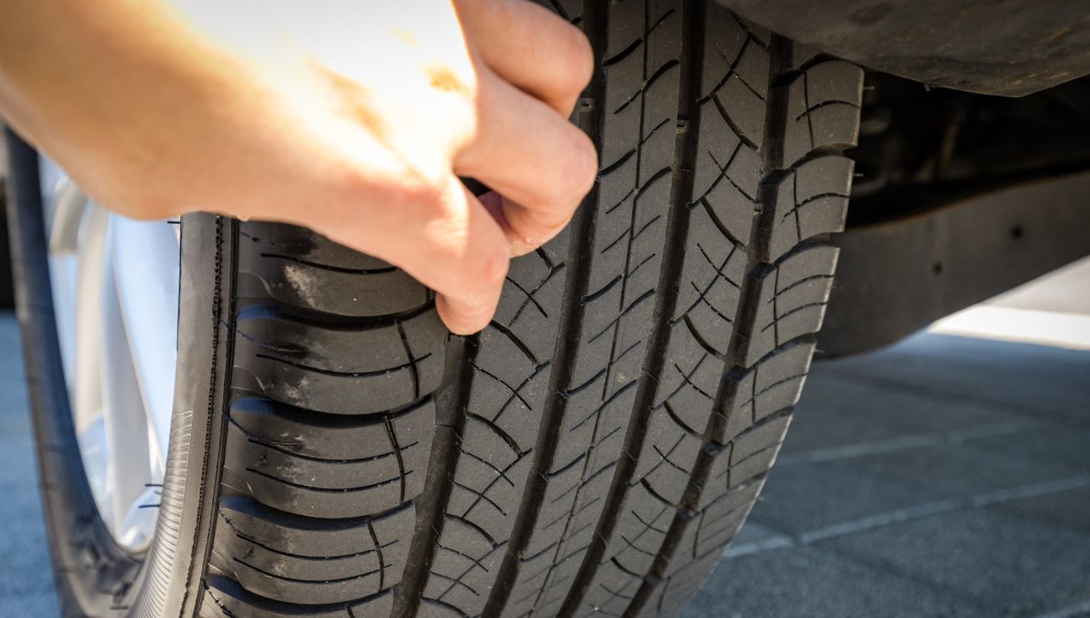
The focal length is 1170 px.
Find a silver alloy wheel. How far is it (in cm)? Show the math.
Location: (116, 348)
Edges: (60, 168), (142, 550)
Apparent size = √((142 − 60)² + (550 − 168)²) = 391 px
Physical size ≈ 17.0 cm
Distance = focal length × physical size / apparent size = 1170 × 17.0 / 391 = 50.9 cm
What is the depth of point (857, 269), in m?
0.56
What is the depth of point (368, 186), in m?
0.22
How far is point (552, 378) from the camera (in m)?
0.34
